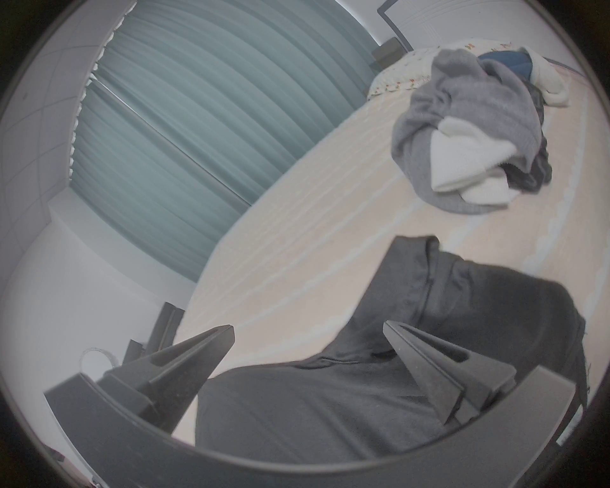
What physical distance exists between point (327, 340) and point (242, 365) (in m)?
0.185

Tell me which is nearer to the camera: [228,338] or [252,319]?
[228,338]

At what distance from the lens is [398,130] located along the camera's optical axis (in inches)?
7.44

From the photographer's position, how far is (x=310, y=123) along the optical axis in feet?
3.500

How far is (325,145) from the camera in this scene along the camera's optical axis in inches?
28.71

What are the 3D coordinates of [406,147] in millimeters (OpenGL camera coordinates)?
(147, 139, -193)

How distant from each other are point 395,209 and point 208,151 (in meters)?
1.476

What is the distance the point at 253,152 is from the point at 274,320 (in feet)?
4.263

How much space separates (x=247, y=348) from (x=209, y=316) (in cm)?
33.6

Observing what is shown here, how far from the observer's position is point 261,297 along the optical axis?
0.331 meters

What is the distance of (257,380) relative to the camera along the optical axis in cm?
19.2

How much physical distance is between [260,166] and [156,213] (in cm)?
130.8

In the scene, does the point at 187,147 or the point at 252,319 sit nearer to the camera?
the point at 252,319

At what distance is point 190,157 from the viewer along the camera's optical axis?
3.703 feet

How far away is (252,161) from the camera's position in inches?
47.76

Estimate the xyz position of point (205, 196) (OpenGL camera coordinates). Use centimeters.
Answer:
(-93.7, 44.5, -137.0)

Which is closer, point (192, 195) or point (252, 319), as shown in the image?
point (252, 319)

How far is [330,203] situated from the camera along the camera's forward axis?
353mm

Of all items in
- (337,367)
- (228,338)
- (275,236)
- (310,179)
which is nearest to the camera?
(228,338)

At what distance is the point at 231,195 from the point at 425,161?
150.8 cm

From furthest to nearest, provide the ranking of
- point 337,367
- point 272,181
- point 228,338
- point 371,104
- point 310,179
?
point 272,181
point 371,104
point 310,179
point 337,367
point 228,338

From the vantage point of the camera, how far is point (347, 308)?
183 mm

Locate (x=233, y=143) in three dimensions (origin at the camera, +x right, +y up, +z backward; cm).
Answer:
(-56.0, 79.5, -110.9)
